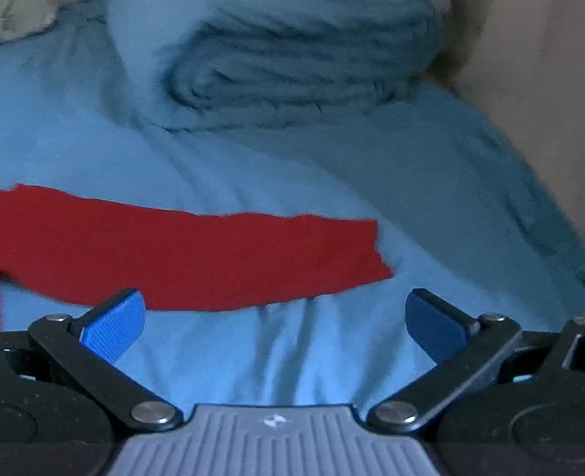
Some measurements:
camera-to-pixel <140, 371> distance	27.7 centimeters
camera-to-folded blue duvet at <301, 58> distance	50.9 centimeters
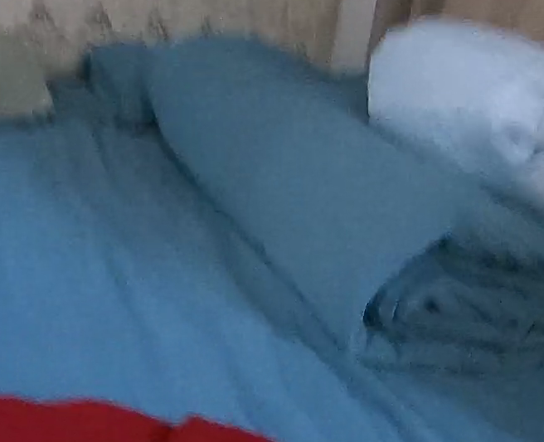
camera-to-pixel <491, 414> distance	62.5 centimeters
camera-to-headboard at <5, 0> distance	140.8 centimeters
